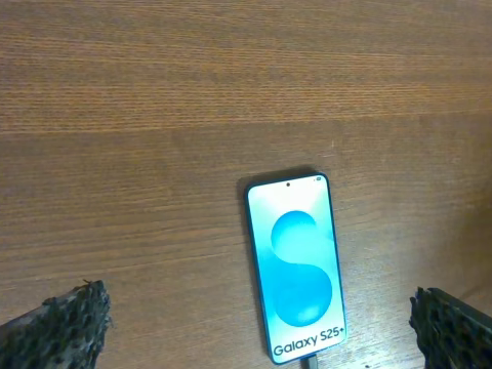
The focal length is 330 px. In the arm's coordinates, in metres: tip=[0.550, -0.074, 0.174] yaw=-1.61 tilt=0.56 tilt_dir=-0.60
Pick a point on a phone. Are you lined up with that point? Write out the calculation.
Phone: at (287, 203)
Spot straight below the gripper: (192, 227)
Error right in the picture ~ 0.078 m
Error up in the picture ~ 0.020 m
Picture right, in the arm's axes = (cos(yaw), sin(yaw)) = (cos(-1.61), sin(-1.61)) = (-0.039, -0.999)
Picture up, in the arm's axes = (-sin(yaw), cos(yaw)) = (0.999, -0.039)
Move = error right * picture right + error up * picture up = 0.078 * (-0.039, -0.999) + 0.020 * (0.999, -0.039) = (0.017, -0.079) m
New position = tip + move = (0.550, -0.074) + (0.017, -0.079) = (0.567, -0.153) m
Distance to move = sqrt(0.017**2 + (-0.079)**2) = 0.081 m
Lined up (within 0.02 m)? 0.081 >= 0.02, so no
